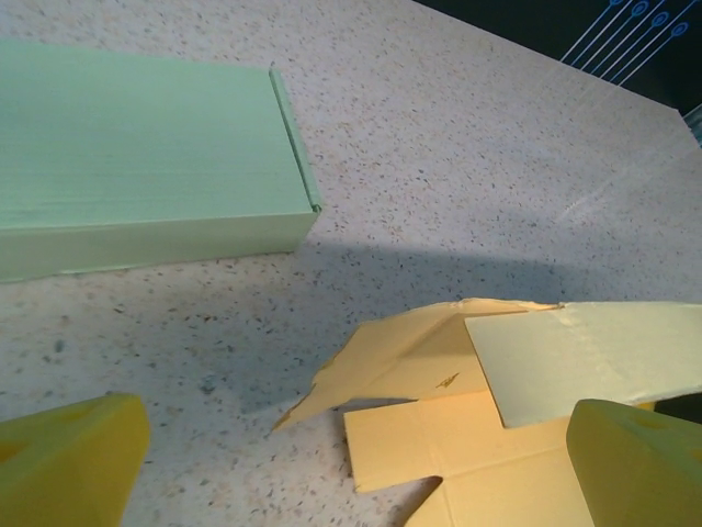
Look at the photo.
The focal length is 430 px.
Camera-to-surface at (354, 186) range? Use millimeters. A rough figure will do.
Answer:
295 mm
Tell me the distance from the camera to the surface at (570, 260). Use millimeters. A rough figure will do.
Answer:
352 mm
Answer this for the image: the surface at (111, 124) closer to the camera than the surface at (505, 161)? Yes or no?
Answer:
yes
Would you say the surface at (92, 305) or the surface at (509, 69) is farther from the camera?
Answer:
the surface at (509, 69)
